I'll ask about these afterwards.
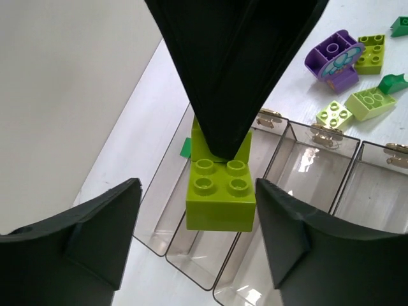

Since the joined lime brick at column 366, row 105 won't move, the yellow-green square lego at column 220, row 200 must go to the right in the image to meet it.
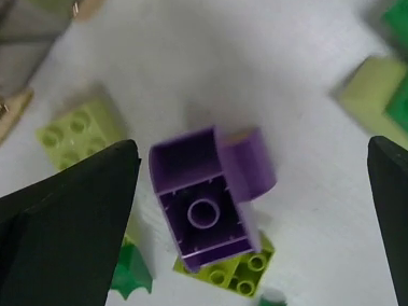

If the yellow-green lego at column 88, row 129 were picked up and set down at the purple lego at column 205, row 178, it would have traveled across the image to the right.
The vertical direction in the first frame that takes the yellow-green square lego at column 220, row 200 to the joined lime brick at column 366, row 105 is up.
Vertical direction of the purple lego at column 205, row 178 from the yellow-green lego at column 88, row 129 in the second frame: down
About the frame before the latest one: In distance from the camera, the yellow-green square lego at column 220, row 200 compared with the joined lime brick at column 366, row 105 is closer.
